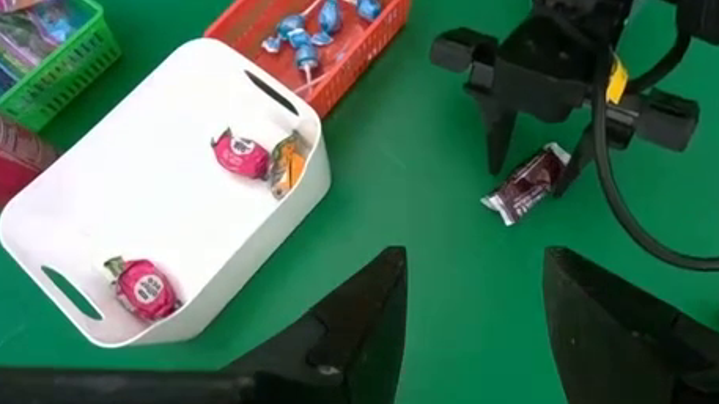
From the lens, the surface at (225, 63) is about 15.4 inches away.
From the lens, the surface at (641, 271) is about 14.2 inches away.
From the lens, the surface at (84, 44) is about 17.5 inches away.
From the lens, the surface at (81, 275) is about 14.8 inches away.
